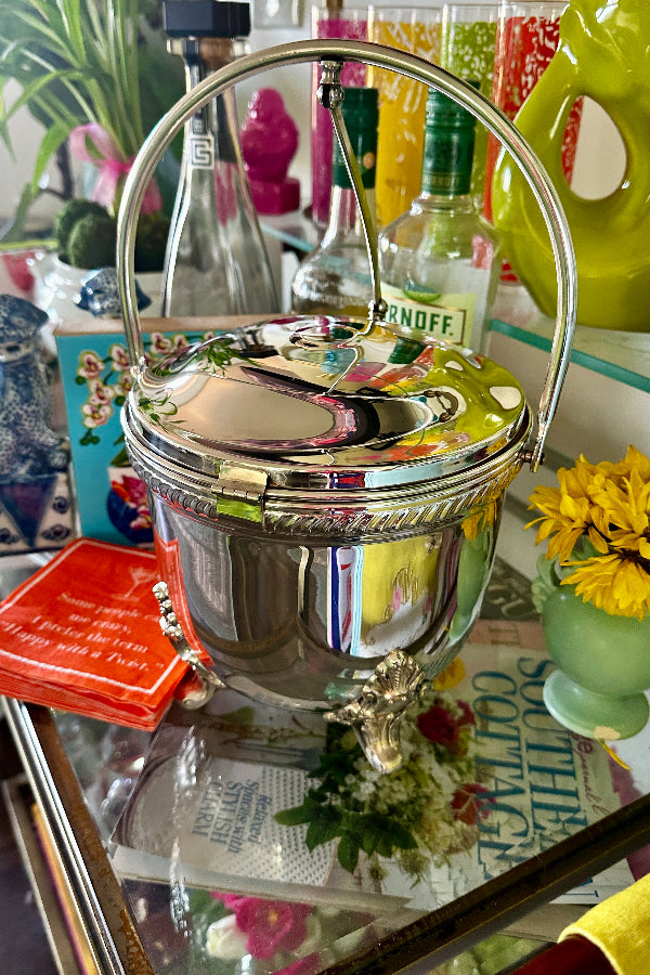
length of the book seen at (281, 755): 262 millimetres
the ice bucket lid seen at (325, 406) length: 183 millimetres
the teal floral box seen at (102, 418) width estimate: 128 millimetres
viewer distance to the clear glass bottle seen at (441, 241): 648 millimetres
the pink ceramic figurine seen at (270, 153) estimated length: 126 millimetres
the ice bucket lid seen at (325, 406) depth: 462 millimetres
depth reading for the teal floral box seen at (102, 418): 674 millimetres
the pink ceramic figurine seen at (270, 153) width (real): 52 millimetres
